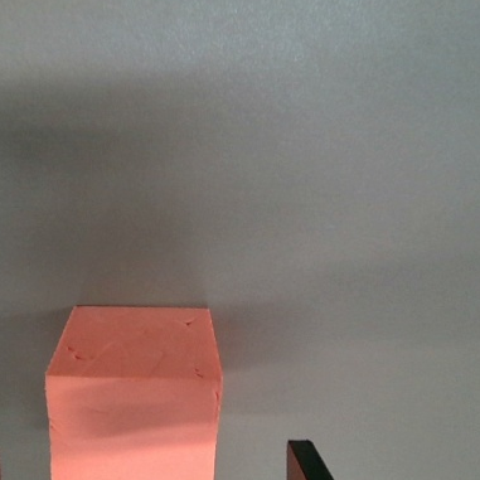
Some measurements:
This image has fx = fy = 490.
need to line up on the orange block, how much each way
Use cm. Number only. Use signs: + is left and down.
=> 0, -2
